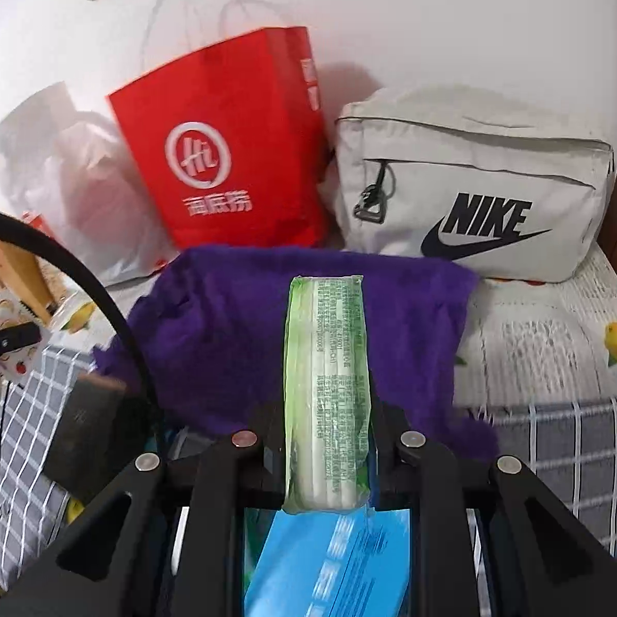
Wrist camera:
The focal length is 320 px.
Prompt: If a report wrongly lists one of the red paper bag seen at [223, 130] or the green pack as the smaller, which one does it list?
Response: The red paper bag.

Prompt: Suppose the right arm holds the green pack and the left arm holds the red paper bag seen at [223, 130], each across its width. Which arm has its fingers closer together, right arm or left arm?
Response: Right arm.

